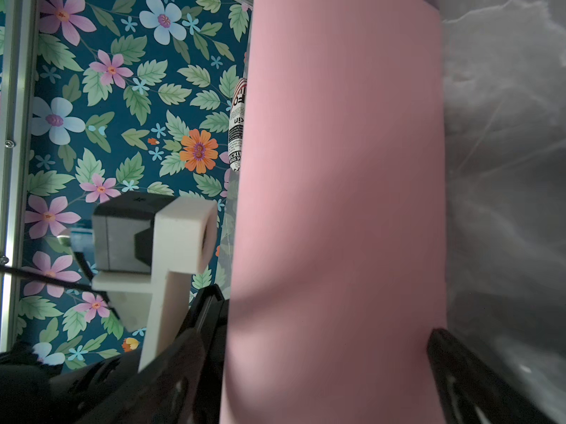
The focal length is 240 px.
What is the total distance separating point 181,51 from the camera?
599 millimetres

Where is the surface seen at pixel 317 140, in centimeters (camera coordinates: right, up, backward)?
(1.3, 2.4, -8.4)

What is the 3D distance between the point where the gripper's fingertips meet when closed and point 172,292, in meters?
0.075

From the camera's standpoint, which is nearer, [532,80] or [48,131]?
[532,80]

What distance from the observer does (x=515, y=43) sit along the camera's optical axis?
8.4 centimetres

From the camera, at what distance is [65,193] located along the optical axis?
572 mm

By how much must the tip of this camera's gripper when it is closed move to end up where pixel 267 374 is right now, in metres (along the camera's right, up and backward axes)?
(-0.017, -0.008, 0.005)

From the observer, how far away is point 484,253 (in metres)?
0.088

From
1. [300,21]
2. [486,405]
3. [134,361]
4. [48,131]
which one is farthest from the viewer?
[48,131]

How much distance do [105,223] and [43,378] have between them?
10.0cm

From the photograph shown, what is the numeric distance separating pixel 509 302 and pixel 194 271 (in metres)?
0.130

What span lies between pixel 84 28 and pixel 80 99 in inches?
5.21

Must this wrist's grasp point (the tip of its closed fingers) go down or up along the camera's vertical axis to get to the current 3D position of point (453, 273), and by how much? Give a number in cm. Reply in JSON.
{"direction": "up", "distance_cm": 2.3}

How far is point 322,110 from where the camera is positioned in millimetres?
83

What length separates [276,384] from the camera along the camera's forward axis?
0.294 feet

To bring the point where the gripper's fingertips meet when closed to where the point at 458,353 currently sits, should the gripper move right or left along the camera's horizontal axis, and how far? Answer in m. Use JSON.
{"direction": "right", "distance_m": 0.046}

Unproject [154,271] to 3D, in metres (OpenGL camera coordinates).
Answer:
(-0.059, -0.026, -0.120)

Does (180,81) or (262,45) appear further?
(180,81)

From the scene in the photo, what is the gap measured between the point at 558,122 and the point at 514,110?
0.049 feet

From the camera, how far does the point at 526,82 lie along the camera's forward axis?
8.0cm

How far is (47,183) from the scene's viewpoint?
0.557 m

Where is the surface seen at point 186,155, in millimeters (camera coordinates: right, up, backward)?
(-245, 139, -647)

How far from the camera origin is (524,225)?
7.7 centimetres

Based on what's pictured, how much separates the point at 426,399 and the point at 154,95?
0.702 m

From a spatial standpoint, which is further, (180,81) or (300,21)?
(180,81)

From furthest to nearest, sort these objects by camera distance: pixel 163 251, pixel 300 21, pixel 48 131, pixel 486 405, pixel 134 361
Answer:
pixel 48 131, pixel 134 361, pixel 163 251, pixel 300 21, pixel 486 405

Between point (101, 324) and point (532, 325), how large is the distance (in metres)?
0.795
